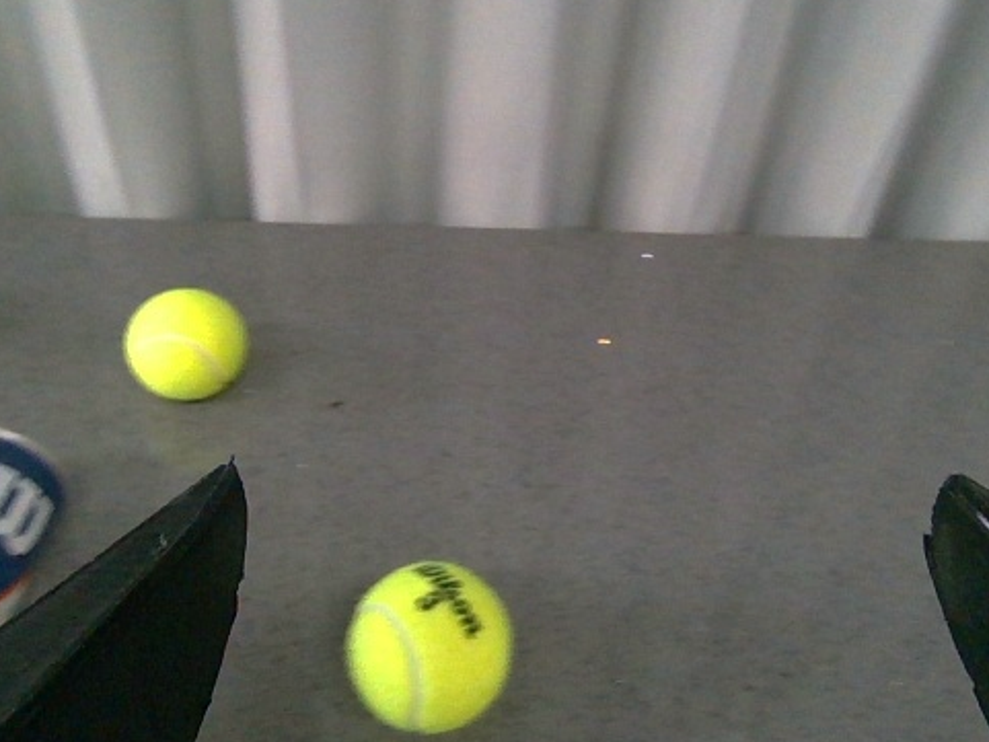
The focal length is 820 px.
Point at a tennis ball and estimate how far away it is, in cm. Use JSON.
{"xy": [428, 634], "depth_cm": 32.1}
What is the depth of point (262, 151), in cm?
65.3
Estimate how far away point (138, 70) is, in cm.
60.7
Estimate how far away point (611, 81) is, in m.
0.674
